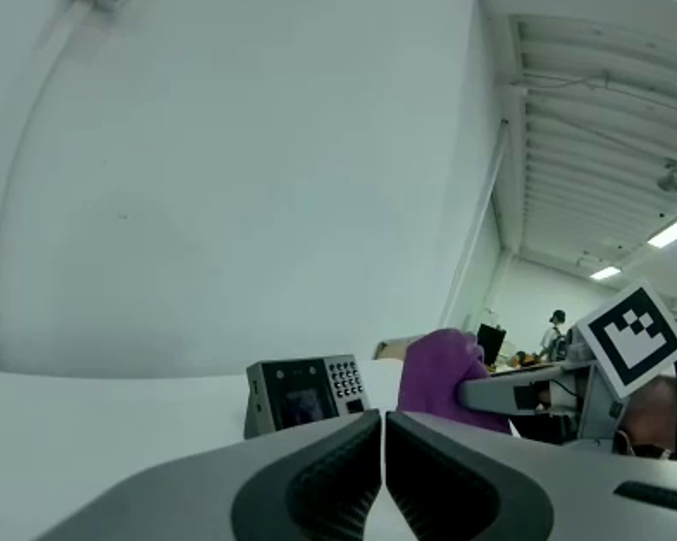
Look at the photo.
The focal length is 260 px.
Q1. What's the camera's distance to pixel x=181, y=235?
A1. About 391 mm

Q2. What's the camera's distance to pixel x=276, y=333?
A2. About 606 mm

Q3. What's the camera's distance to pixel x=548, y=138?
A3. About 1744 mm

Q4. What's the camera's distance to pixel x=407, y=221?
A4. About 940 mm

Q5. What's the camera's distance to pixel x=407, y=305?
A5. About 1194 mm

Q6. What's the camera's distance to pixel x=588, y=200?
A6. About 2129 mm

